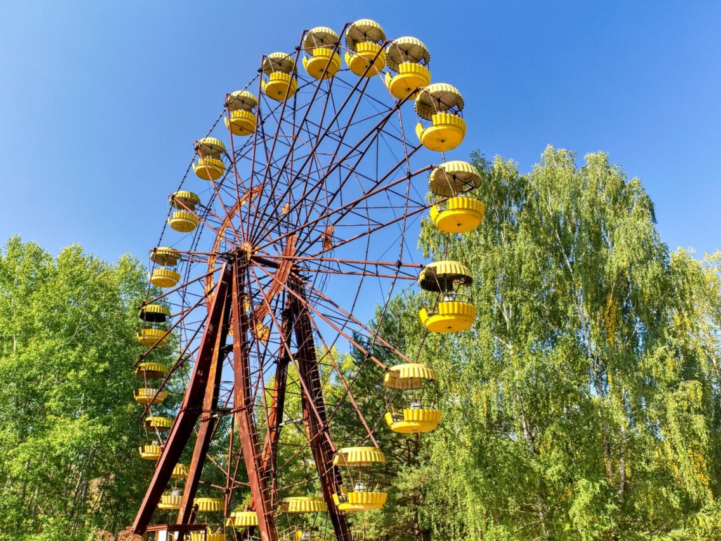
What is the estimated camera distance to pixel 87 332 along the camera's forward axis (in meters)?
23.2

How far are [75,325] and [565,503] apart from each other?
18841 millimetres

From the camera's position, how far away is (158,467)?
508 inches

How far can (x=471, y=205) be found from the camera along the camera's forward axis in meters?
12.4

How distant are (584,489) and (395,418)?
684 cm

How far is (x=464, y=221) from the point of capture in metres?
12.5

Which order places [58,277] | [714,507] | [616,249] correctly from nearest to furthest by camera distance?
1. [714,507]
2. [616,249]
3. [58,277]

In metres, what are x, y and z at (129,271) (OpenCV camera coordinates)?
(-11.82, 0.06, 28.87)

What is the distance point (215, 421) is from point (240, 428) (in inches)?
84.8

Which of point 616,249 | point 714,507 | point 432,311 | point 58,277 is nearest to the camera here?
point 432,311

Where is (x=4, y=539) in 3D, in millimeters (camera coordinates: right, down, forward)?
(-10666, 8068, 17065)

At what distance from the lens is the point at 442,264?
40.8 feet

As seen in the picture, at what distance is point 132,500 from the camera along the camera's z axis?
2416cm

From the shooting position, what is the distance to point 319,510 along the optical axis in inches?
532

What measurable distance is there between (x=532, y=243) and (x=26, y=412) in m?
18.3

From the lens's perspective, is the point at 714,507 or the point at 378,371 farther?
the point at 378,371

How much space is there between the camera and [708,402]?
1627cm

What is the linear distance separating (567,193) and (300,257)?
10433mm

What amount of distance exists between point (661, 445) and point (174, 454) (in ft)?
43.6

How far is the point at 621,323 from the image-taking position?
59.7ft

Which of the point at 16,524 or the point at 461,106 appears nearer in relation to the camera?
the point at 461,106

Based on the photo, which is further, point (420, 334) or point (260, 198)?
point (420, 334)

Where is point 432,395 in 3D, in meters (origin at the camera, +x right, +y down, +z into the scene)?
(2.46, 4.24, 18.82)
